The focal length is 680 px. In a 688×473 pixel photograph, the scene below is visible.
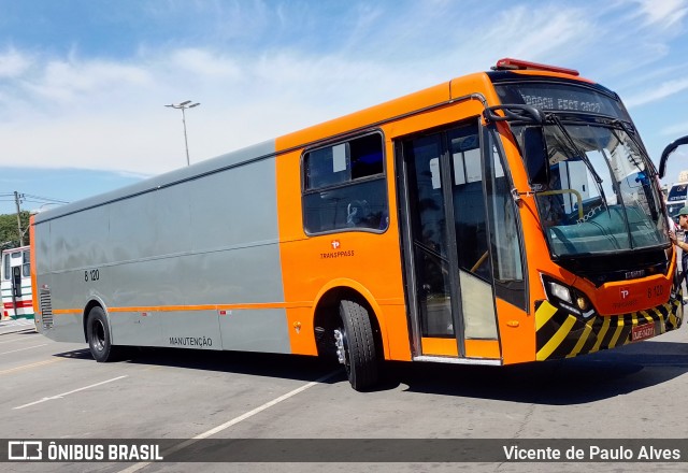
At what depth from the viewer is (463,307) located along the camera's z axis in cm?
676

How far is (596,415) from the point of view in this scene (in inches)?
233

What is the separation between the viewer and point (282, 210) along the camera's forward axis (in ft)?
29.1

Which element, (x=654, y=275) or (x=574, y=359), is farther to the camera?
(x=574, y=359)

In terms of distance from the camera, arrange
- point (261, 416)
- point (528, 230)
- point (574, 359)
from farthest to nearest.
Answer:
point (574, 359) > point (261, 416) > point (528, 230)

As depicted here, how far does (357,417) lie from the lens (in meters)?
6.69

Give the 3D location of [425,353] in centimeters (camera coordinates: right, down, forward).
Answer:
(85, 122, 716)

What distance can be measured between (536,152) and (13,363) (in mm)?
13193

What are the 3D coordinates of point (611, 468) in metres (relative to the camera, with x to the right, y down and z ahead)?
(1.80, 1.56, 4.61)

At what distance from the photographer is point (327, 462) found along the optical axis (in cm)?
533

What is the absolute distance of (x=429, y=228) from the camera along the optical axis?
7129mm

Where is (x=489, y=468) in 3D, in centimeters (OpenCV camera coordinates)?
(103, 164, 483)

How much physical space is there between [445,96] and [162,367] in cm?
777

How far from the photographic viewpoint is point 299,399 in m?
7.89

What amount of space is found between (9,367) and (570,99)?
12.8m

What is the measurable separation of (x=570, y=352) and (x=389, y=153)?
2.78 metres

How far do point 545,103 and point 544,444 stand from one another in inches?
127

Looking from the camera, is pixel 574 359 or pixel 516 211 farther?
pixel 574 359

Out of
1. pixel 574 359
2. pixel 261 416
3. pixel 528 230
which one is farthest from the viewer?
pixel 574 359

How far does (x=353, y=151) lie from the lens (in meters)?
7.93

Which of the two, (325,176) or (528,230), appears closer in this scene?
(528,230)

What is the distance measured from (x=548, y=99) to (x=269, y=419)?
4.27 meters

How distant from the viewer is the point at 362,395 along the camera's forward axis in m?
7.72
